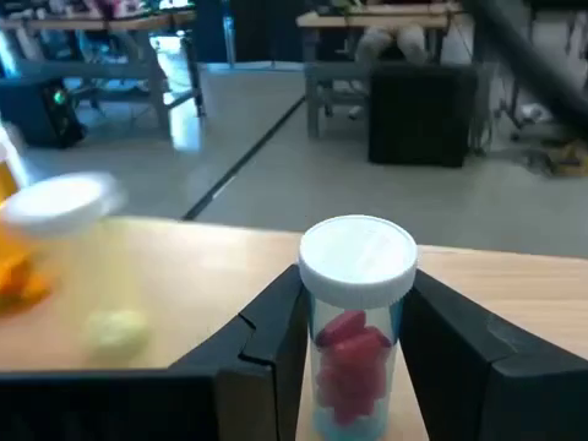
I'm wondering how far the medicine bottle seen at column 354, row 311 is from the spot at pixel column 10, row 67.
~4.14 m
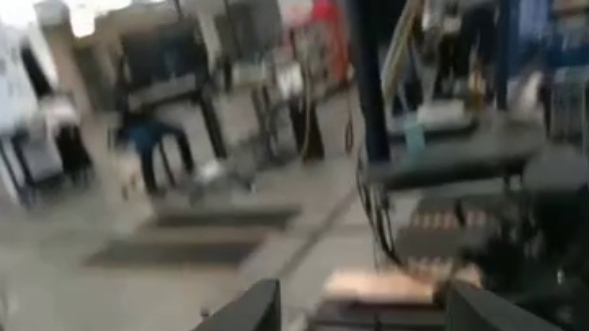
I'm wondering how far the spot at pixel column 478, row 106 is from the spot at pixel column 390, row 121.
~0.24 m
